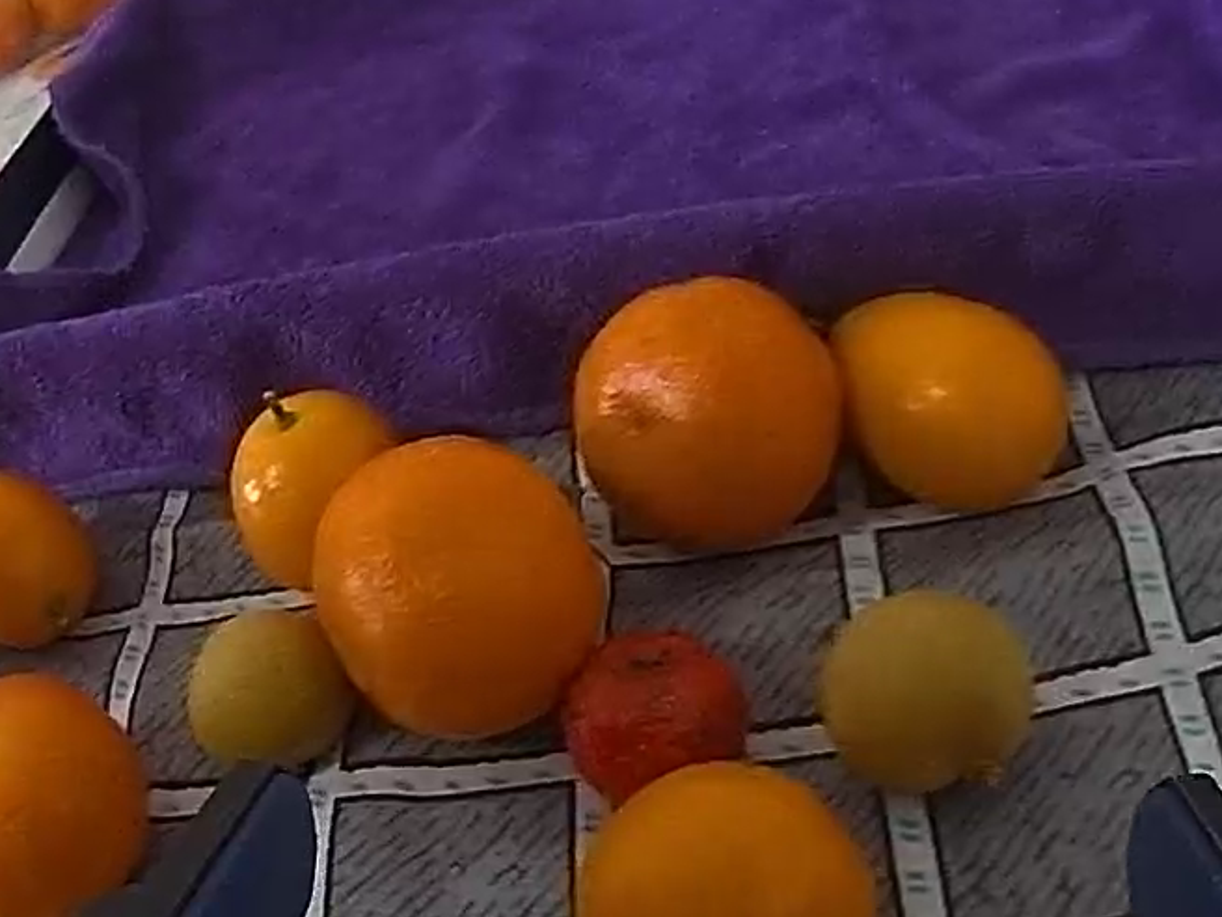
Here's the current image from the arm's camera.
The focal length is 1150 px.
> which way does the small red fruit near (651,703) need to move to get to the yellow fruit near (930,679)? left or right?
Right.
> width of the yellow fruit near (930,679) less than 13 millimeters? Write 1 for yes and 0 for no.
0
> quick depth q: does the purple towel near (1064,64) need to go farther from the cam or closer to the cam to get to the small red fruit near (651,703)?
Closer.
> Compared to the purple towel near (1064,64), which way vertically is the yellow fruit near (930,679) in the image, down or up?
Down.
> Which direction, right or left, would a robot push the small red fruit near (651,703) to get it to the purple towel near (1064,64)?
Right.
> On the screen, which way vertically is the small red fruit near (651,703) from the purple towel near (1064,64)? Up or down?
Down.
